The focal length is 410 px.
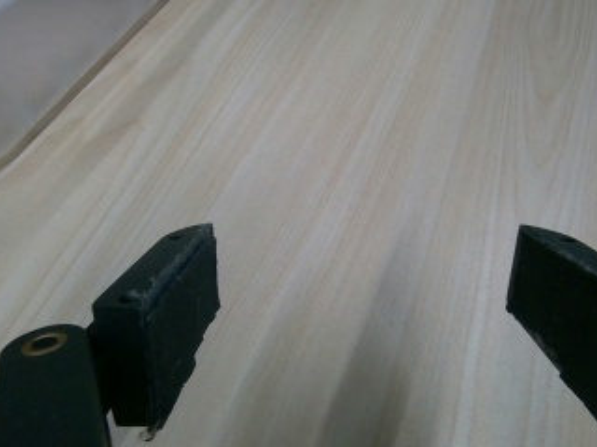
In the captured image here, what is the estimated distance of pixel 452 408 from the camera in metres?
0.125

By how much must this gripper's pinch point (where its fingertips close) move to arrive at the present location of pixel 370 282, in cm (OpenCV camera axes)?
(0.8, 1.4, 3.2)

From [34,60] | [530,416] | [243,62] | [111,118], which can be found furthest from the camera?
[243,62]

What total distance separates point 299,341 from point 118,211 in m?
0.082

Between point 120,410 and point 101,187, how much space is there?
0.110 metres

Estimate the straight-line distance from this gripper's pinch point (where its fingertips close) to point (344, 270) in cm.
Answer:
3.5

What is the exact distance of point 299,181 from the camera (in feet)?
0.538

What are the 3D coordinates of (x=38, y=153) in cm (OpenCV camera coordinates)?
(-10.1, -2.7, 16.5)

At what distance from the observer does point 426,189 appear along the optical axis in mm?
165

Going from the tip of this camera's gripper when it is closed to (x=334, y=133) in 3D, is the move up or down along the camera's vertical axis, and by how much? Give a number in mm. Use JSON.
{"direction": "up", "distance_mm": 47}

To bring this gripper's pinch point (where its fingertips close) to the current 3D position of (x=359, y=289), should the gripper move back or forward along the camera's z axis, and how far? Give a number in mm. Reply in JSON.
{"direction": "forward", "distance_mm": 31}

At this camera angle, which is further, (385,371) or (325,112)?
(325,112)

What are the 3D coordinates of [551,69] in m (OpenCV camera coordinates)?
(0.135, -0.082, 0.206)

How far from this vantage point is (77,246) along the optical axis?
147 mm

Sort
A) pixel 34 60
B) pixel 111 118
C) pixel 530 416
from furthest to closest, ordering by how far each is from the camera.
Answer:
pixel 111 118
pixel 34 60
pixel 530 416

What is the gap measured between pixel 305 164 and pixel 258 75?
5.5 centimetres

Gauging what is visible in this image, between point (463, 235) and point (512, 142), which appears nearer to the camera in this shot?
point (463, 235)

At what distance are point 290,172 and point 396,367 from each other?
0.278 feet

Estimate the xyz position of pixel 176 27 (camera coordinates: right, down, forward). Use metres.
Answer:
(-0.060, -0.097, 0.204)

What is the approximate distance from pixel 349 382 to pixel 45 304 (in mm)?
101

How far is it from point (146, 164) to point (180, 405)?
0.299ft

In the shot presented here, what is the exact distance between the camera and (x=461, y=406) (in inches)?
4.92

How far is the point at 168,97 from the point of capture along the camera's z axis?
7.16 inches

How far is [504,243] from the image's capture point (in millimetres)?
154

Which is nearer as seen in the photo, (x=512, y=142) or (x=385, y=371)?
(x=385, y=371)

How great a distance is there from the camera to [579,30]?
22.4 centimetres

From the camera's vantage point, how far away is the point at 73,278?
14.1 cm
